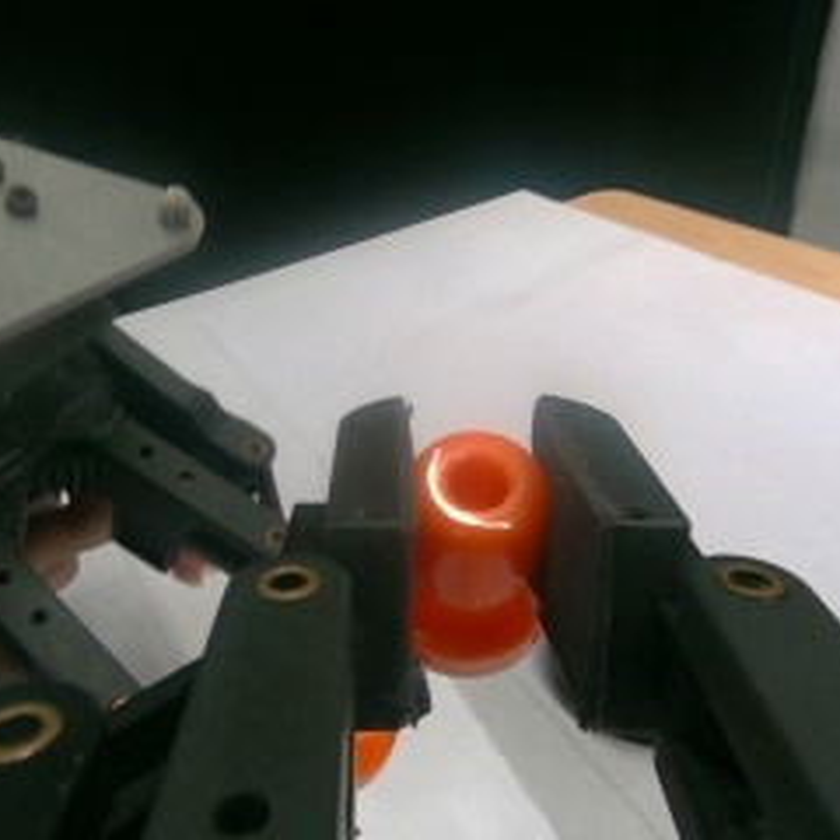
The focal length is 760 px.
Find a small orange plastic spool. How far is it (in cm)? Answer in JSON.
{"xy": [481, 481], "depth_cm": 8.4}
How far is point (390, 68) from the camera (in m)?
0.825
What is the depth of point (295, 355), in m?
0.436
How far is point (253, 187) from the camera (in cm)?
75.9
